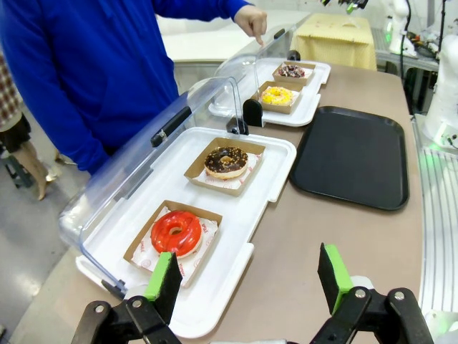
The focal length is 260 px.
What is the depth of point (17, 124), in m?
1.666
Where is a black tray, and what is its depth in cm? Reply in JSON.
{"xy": [352, 159], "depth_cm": 55.4}
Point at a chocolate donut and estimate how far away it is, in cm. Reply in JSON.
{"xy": [226, 163], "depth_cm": 55.7}
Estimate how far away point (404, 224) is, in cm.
41.0
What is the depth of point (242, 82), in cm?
89.5
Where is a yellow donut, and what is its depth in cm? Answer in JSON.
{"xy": [275, 96], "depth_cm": 73.3}
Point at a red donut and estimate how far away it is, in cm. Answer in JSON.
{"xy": [177, 232], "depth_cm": 44.0}
